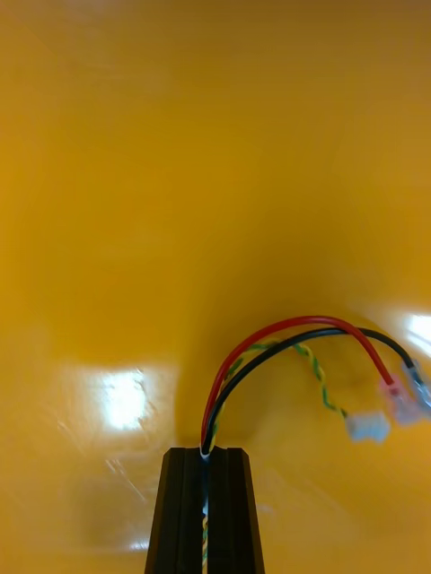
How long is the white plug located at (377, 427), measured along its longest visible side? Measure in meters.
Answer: 0.014 meters.
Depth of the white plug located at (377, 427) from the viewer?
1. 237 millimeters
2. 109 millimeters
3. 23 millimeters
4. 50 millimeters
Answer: 2.
